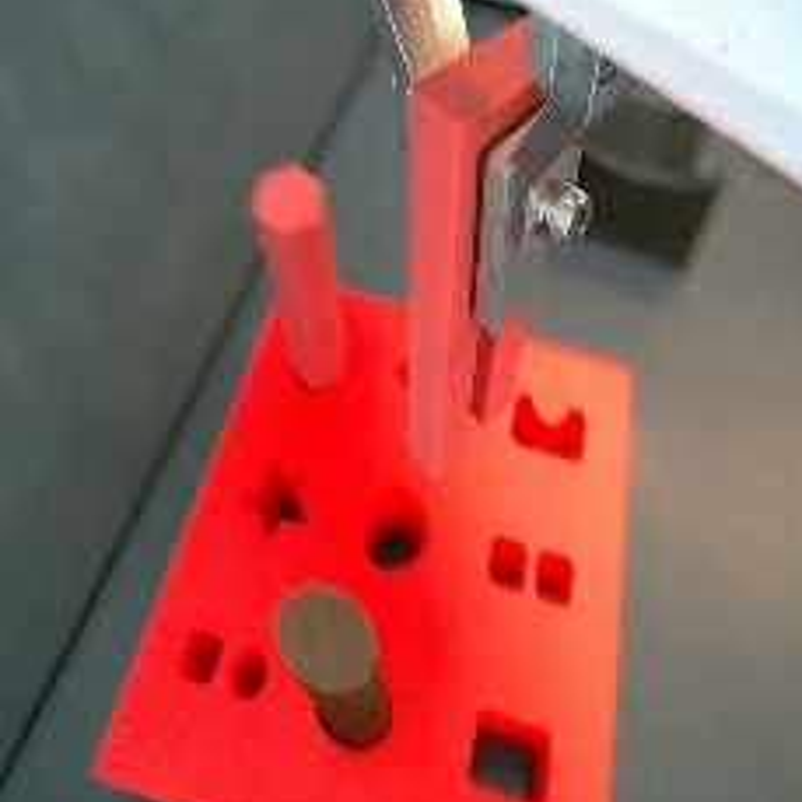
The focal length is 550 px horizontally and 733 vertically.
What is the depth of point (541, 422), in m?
0.33
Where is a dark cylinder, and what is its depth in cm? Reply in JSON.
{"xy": [334, 663], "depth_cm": 17.2}
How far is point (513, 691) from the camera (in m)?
0.26
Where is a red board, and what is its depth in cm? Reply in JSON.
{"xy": [579, 593], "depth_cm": 28.3}
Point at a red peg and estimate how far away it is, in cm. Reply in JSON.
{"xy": [299, 271], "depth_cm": 26.6}
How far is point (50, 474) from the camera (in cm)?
31.1
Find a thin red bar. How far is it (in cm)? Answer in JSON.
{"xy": [450, 278], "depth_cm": 12.9}
